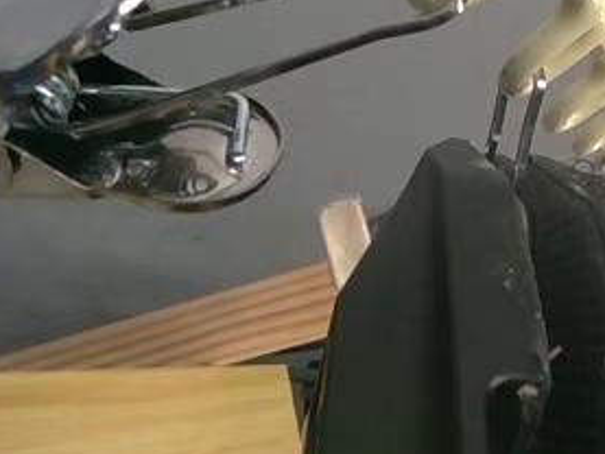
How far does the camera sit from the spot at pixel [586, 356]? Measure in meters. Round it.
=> Its depth is about 0.07m.
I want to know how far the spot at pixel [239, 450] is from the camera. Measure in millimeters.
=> It's roughly 493mm from the lens.
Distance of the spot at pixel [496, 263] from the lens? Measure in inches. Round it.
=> It's roughly 3in from the lens.
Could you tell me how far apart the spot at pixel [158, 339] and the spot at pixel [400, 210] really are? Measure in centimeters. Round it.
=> ~56cm
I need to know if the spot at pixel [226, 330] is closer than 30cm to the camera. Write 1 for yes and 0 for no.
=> 0
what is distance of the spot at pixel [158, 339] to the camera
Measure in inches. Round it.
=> It's roughly 25in from the lens.
